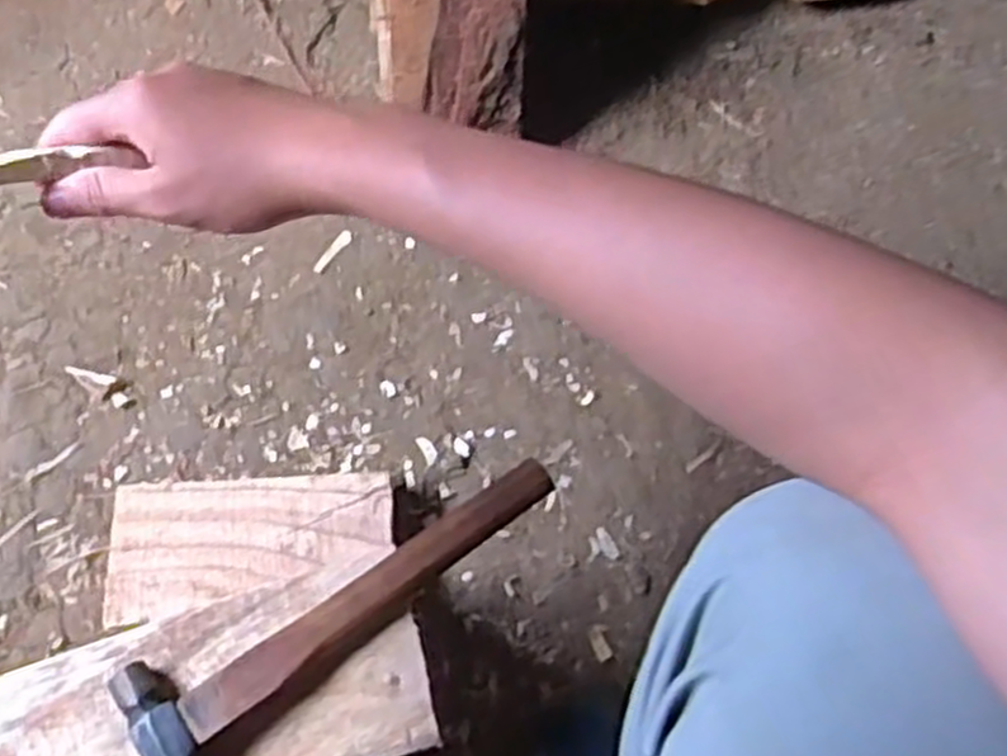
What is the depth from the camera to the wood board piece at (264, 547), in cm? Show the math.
Opposite edges: (107, 558), (394, 543)
Physical size across the line of sight ≈ 20.7 cm
Size in pixels = √((394 − 107)² + (558 − 543)²) = 287 px
Focal length ≈ 970 px
Depth = focal length × physical size / size in pixels = 970 × 20.7 / 287 = 70.0 cm
